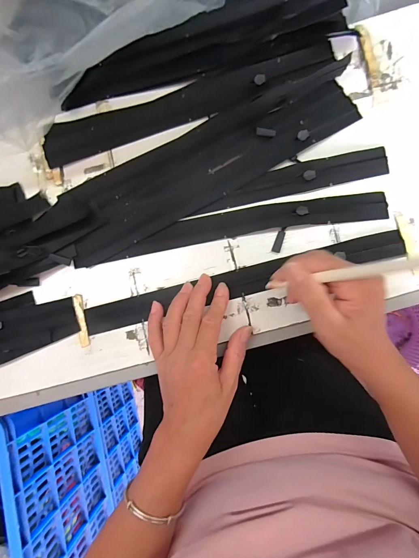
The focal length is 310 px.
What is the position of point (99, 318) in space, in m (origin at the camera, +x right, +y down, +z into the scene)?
(-0.125, 0.044, 0.347)

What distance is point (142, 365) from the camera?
0.343m

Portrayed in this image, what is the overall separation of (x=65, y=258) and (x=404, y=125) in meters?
0.404

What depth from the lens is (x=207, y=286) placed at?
32.8 centimetres

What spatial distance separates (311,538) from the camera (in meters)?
0.250

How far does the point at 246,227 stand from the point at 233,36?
223 millimetres

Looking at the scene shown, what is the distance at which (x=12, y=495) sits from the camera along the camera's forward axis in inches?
18.79

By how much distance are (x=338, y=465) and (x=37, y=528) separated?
52.4cm

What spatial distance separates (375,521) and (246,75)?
0.459m

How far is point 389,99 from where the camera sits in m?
0.345

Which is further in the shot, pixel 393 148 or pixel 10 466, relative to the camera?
pixel 10 466

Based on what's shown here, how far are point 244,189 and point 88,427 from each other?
0.704 m

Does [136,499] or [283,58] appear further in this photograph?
[283,58]

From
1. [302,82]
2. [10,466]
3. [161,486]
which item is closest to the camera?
[161,486]

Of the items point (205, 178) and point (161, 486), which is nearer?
point (161, 486)

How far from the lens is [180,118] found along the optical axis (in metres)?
0.362

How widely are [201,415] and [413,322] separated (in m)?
0.971

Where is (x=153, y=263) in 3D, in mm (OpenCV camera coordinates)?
(-64, -18, 349)

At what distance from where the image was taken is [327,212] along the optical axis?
0.335m

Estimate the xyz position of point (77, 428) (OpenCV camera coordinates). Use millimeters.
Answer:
(-306, 346, 707)

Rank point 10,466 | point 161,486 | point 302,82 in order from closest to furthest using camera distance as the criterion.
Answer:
point 161,486 < point 302,82 < point 10,466

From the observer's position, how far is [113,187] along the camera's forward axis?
0.352m

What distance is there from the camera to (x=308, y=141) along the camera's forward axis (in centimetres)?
34.0
